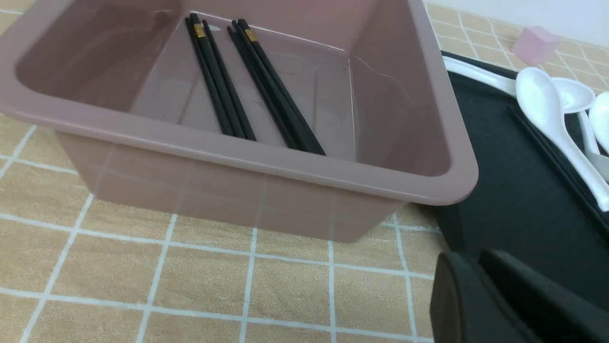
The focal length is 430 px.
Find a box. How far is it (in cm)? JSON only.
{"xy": [237, 157], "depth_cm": 17.2}
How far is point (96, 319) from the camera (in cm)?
19.4
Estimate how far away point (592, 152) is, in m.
0.402
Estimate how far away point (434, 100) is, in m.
0.246
